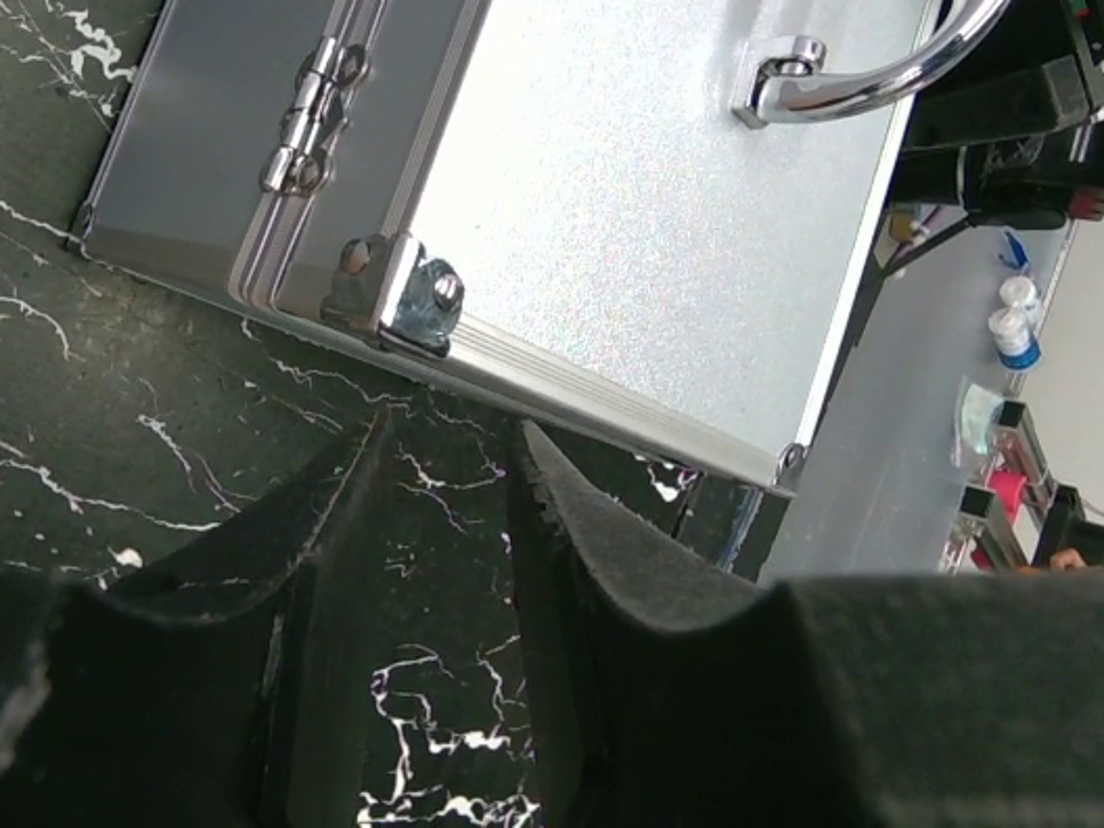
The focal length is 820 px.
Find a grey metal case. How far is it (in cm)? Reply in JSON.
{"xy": [431, 132], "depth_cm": 13.7}
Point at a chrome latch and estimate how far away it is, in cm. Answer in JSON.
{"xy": [398, 295], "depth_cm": 13.2}
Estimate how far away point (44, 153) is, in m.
0.236
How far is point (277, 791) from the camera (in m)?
0.069
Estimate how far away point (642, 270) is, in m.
0.171
